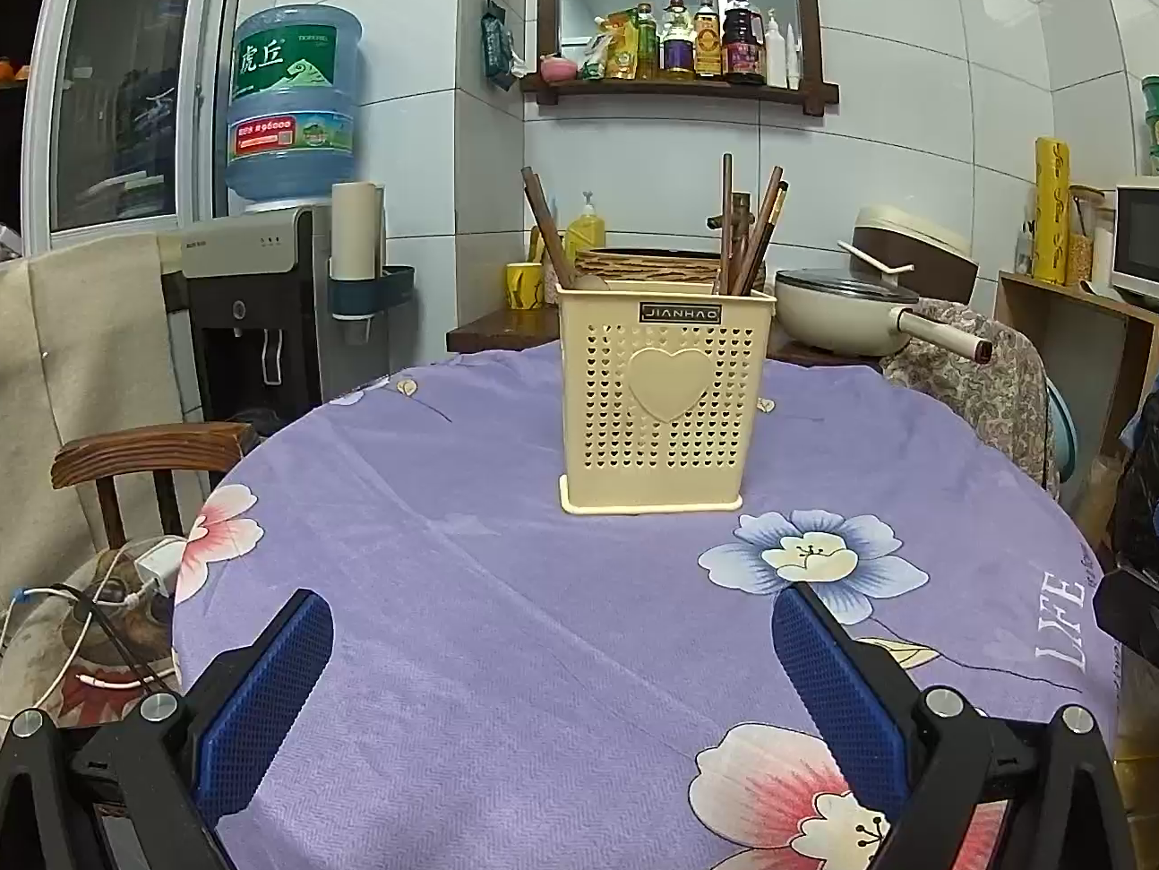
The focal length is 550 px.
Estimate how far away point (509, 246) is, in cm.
127.9
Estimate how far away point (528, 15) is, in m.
1.133
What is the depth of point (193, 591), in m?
0.276
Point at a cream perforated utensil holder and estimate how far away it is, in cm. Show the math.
Position in the image: (661, 361)
Endpoints: (563, 398), (757, 394)
Apparent size = sqrt((757 - 563)**2 + (398 - 394)**2) = 194 px
Physical size ~ 13.2 cm
Depth = focal length * physical size / apparent size = 550 * 13.2 / 194 = 37.4 cm
